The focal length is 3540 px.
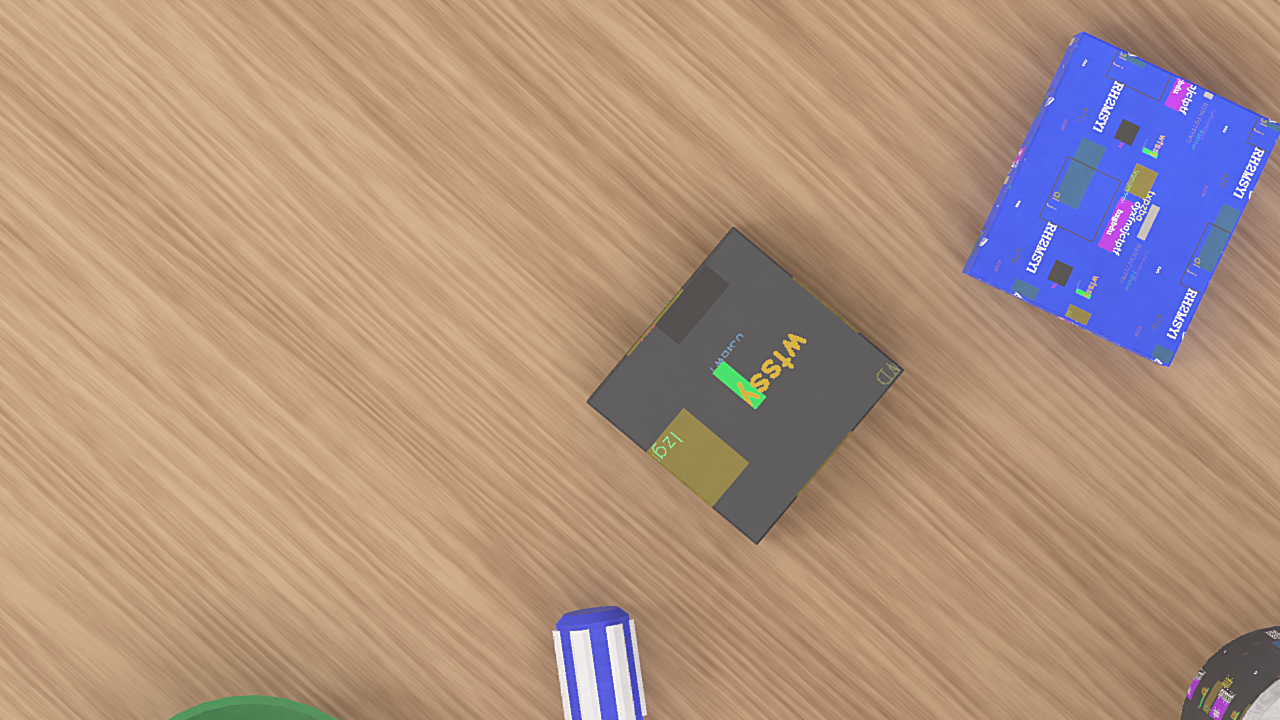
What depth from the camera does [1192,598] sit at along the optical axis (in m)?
1.242

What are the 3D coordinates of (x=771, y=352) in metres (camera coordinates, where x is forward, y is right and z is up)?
(1.213, 0.045, 0.003)

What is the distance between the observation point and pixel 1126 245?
121.0 cm

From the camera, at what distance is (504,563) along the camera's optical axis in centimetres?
124.2

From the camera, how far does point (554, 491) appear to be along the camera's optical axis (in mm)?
1241

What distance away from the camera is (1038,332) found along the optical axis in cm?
123.9

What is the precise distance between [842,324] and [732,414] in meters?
0.049

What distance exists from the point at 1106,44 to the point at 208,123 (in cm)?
31.2

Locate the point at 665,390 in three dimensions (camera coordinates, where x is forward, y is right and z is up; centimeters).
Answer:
(121.3, 0.9, -1.0)

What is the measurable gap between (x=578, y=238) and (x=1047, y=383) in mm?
172

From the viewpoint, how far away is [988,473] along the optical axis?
4.070 feet

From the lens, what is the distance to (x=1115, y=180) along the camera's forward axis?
1209 millimetres

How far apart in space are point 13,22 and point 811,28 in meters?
0.279

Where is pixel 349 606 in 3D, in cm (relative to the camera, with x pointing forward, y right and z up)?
(124.2, -10.2, -8.7)

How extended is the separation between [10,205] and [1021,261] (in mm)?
352

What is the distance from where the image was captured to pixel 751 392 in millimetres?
1213

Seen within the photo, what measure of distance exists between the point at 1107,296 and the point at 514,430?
0.693 feet

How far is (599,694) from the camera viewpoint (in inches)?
47.90
